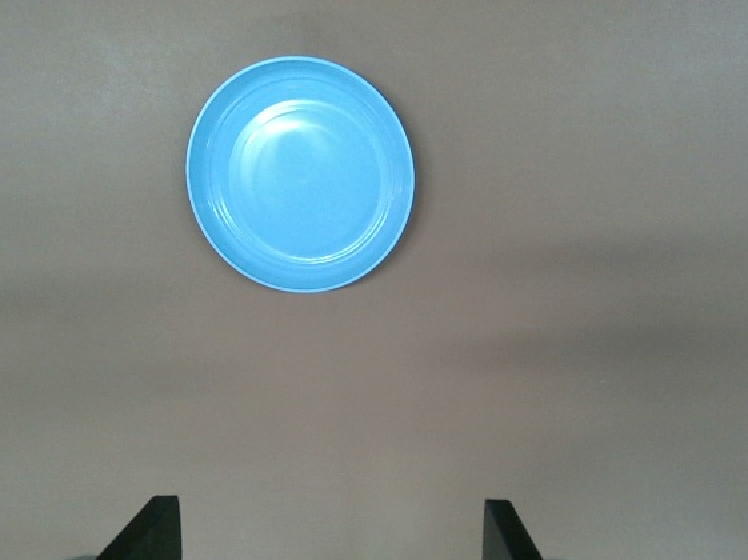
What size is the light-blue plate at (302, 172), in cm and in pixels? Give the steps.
Real size ≈ 20.0 cm
Edge pixels: (300, 58), (300, 291)
Apparent size = 291 − 58 = 233 px
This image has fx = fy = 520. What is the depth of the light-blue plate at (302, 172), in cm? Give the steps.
Depth = focal length × real size / apparent size = 520 × 20.0 / 233 = 44.6 cm
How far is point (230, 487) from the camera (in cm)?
58.5
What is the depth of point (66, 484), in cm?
59.4
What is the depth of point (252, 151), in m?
0.455
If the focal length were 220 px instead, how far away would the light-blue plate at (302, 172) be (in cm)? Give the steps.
Depth = focal length × real size / apparent size = 220 × 20.0 / 233 = 18.9 cm
